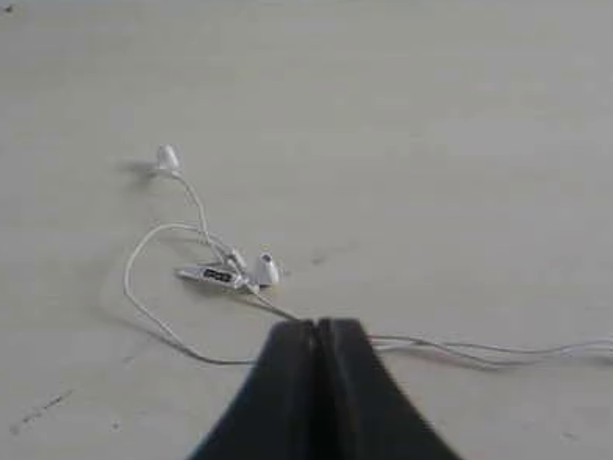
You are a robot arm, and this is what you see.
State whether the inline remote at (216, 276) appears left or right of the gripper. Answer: left
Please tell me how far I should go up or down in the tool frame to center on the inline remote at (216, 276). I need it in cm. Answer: down 11.5
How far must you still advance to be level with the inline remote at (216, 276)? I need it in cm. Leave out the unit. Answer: 24.6
